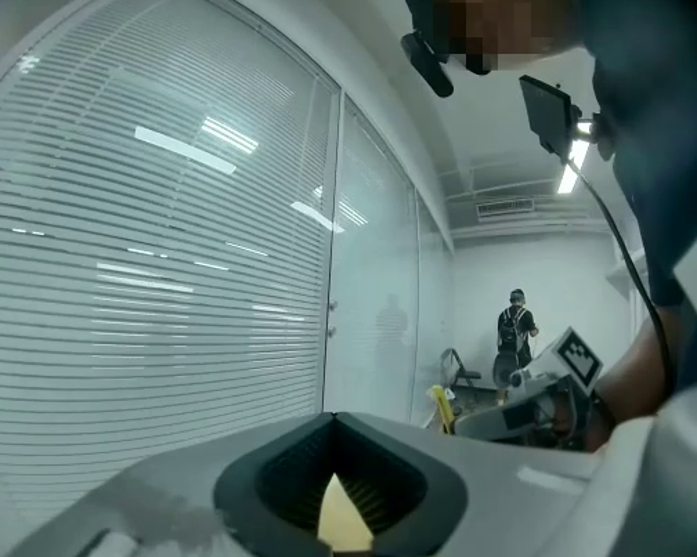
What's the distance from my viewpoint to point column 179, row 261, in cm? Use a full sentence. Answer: Looking through the camera, point column 179, row 261 is about 39.3 cm away.
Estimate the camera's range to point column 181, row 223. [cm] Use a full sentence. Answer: Point column 181, row 223 is at a depth of 40.3 cm.
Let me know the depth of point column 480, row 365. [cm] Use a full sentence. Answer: Point column 480, row 365 lies at roughly 307.7 cm from the camera.
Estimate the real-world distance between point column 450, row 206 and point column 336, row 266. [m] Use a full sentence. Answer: A string stretched from point column 450, row 206 to point column 336, row 266 would measure 3.785 m.
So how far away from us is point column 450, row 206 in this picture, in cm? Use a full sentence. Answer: In camera coordinates, point column 450, row 206 has a depth of 379.4 cm.
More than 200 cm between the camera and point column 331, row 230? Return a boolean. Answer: False
